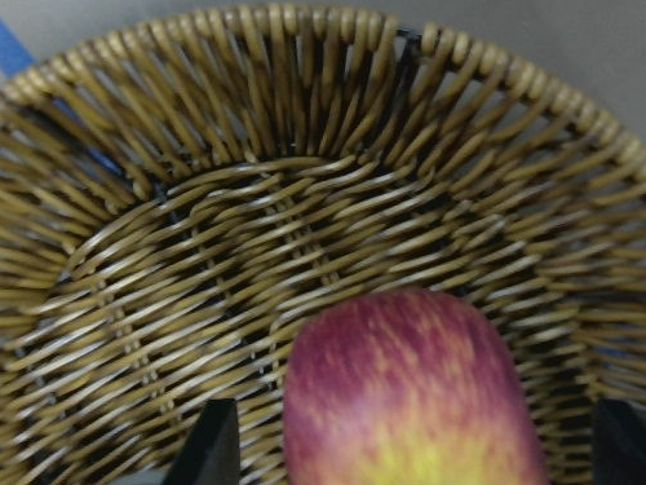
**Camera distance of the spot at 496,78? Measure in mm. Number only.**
129

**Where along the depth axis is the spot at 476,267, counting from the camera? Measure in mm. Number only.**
166

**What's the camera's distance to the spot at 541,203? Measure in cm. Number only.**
15.4

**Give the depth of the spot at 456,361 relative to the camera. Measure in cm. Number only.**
11.6

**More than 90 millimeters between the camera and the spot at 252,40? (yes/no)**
yes

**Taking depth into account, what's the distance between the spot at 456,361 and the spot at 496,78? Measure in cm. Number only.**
6.2

